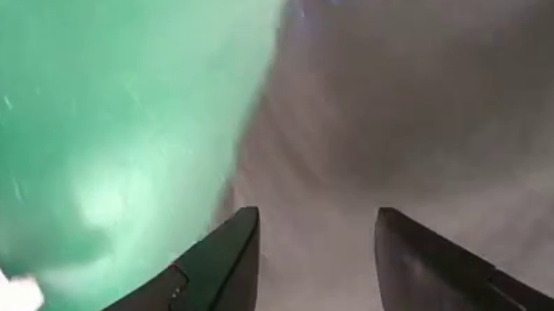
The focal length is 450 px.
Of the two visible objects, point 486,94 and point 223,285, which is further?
point 486,94

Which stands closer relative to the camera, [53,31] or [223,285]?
[223,285]

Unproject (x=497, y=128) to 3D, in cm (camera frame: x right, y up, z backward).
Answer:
(7.3, 0.9, -15.2)

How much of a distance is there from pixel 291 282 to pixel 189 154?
0.069 meters

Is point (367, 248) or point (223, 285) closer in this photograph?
point (223, 285)

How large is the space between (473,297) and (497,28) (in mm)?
105

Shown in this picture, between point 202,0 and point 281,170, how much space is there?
0.234 feet

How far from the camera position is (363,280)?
0.600 feet

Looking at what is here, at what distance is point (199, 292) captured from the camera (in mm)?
65

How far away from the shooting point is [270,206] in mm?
184

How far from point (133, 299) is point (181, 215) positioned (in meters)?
0.136

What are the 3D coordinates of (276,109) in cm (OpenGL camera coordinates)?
(0.0, 1.7, -17.2)

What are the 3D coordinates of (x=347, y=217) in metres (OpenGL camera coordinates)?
(0.027, -0.024, -0.177)

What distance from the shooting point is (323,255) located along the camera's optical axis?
18.5cm

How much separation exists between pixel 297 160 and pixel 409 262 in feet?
0.317

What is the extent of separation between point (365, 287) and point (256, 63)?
99 mm

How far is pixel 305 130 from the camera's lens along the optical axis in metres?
0.171

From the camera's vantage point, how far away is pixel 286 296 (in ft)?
0.640

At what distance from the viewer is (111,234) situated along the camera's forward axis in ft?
0.684

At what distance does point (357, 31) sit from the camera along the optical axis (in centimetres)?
15.3

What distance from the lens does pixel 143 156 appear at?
19.4cm
